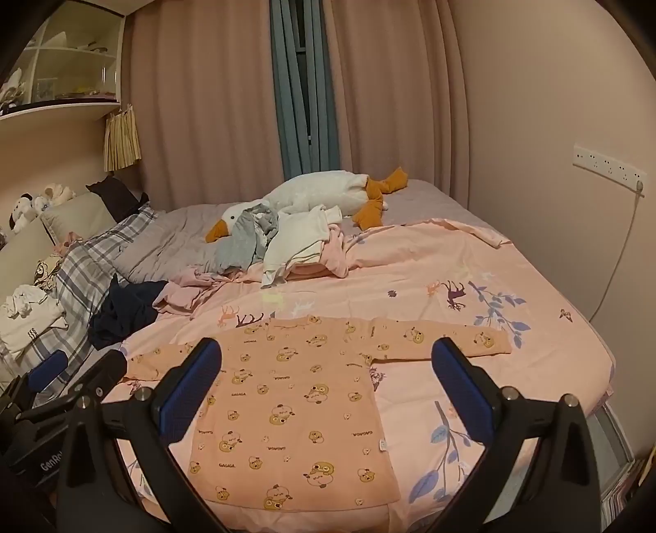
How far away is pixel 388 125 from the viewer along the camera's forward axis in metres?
1.328

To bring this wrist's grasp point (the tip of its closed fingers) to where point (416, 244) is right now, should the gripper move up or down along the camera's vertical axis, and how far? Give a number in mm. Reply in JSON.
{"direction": "up", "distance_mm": 118}

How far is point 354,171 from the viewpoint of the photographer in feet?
4.842

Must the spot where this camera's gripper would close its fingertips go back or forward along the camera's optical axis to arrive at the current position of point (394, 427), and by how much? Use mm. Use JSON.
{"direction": "forward", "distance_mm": 235}

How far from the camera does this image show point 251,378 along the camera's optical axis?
48.9 cm

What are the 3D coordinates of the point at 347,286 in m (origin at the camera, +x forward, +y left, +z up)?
(0.747, -0.054, -0.054)

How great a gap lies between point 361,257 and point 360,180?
411 millimetres

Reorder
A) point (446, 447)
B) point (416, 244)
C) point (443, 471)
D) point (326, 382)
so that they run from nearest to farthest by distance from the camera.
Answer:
point (443, 471) → point (446, 447) → point (326, 382) → point (416, 244)

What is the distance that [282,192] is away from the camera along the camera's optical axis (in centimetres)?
110.8

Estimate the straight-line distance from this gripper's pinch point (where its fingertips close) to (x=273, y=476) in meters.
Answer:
0.353

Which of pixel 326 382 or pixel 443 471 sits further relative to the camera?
pixel 326 382

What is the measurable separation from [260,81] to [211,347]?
1.581 metres

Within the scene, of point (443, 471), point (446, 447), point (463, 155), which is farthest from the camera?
point (463, 155)

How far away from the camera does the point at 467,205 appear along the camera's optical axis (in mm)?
1616

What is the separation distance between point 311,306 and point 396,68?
1452 millimetres

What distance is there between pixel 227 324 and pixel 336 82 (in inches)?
53.80

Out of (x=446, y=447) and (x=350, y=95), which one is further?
(x=350, y=95)

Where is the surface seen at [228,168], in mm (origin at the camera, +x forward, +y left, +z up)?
(1423, 636, 635)

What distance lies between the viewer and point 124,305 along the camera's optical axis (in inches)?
22.63

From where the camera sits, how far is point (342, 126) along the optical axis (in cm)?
130.5

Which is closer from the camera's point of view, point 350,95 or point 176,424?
point 176,424

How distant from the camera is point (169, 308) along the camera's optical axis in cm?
70.2

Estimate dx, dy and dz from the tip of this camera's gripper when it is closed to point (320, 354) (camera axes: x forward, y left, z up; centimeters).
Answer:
(41.0, 2.1, -15.4)

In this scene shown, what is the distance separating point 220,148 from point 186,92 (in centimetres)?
47.5

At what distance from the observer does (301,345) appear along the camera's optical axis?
1.870 feet

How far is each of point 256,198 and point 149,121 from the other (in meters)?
0.969

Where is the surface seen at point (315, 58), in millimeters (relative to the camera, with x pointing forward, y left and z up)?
(1078, 80, 1210)
